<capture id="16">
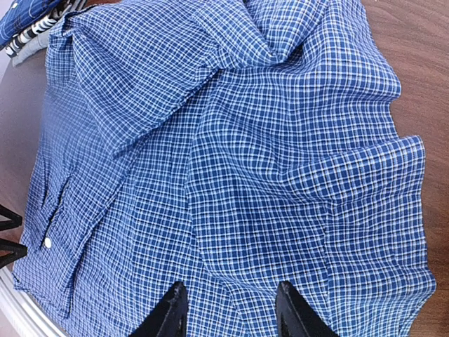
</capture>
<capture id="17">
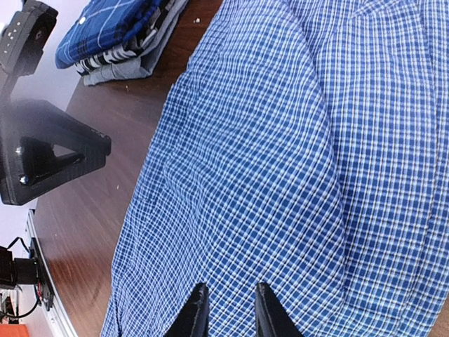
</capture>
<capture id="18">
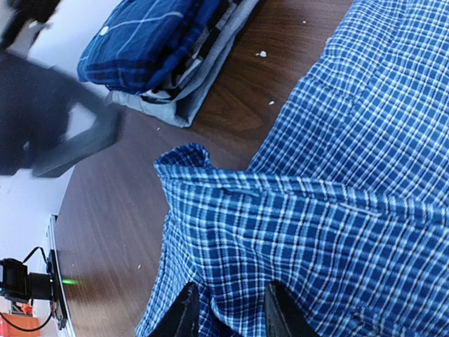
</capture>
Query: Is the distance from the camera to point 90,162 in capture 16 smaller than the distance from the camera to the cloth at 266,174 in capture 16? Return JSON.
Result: {"result": false}
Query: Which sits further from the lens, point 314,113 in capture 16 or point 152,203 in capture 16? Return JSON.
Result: {"result": "point 152,203 in capture 16"}
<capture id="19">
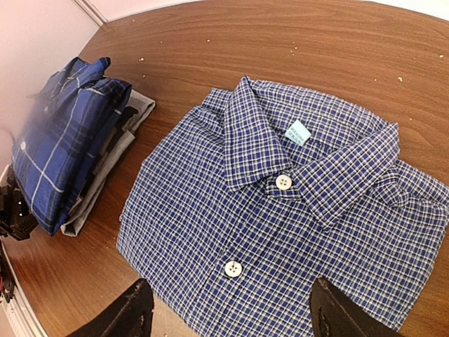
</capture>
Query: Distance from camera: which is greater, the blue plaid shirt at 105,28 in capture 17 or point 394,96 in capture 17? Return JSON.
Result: {"result": "blue plaid shirt at 105,28 in capture 17"}
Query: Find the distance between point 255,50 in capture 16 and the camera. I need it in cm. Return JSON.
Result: {"result_cm": 16.3}
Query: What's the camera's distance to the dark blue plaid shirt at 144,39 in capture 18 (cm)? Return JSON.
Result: {"result_cm": 16.0}
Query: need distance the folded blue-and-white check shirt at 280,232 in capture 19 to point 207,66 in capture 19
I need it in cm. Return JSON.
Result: {"result_cm": 24.7}
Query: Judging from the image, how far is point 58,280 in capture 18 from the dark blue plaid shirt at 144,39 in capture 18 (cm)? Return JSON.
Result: {"result_cm": 52.1}
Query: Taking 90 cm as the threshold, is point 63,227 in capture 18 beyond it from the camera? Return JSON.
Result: {"result": false}
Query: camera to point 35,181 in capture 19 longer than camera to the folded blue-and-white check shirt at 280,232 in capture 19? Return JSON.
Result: {"result": true}
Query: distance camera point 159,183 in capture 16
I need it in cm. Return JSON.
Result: {"result_cm": 20.3}
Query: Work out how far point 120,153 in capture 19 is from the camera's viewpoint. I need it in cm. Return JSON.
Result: {"result_cm": 30.1}
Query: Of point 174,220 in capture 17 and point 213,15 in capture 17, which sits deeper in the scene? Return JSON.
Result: {"result": "point 213,15 in capture 17"}
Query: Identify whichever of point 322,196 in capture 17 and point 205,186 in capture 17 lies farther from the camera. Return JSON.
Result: {"result": "point 205,186 in capture 17"}
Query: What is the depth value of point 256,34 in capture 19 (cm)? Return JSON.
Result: {"result_cm": 30.7}
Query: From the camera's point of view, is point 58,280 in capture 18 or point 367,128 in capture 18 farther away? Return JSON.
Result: {"result": "point 58,280 in capture 18"}
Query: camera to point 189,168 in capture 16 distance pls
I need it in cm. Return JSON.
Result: {"result_cm": 18.7}
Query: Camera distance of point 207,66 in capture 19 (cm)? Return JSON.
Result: {"result_cm": 31.5}
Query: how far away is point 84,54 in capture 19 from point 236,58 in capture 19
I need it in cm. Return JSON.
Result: {"result_cm": 52.6}
